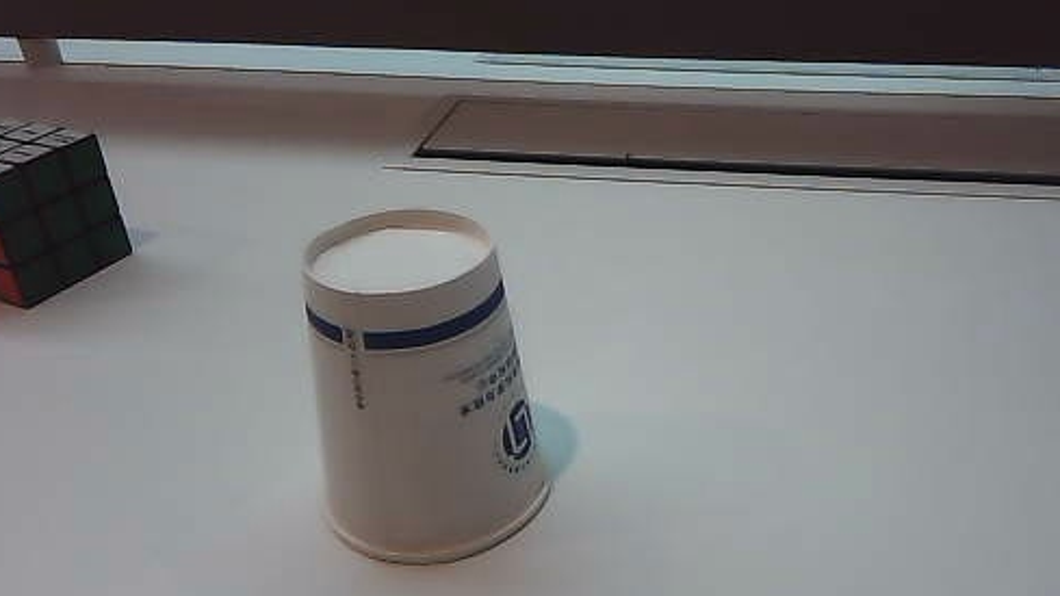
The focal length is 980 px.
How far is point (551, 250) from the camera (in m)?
0.46
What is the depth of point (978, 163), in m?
0.54
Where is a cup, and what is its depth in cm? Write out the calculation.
Position in the image: (428, 441)
Edges: (372, 214), (452, 561)
Span in pixels = √((452 - 372)² + (561 - 214)²) = 356 px
Actual span ≈ 10.6 cm
Distance from the camera = focal length · actual span / span in pixels = 980 · 10.6 / 356 = 29.2 cm
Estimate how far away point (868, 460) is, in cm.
33.2
